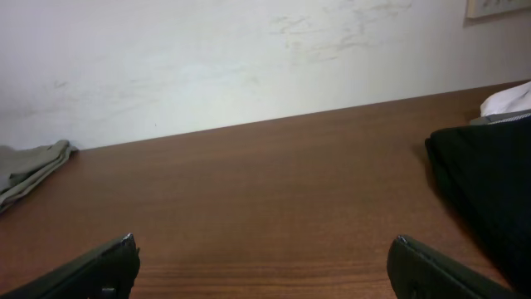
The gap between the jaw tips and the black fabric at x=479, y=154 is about 0.367m.
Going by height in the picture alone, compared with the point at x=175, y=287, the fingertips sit higher.
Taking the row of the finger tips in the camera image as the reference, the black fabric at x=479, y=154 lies above it.
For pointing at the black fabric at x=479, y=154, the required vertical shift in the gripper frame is down.
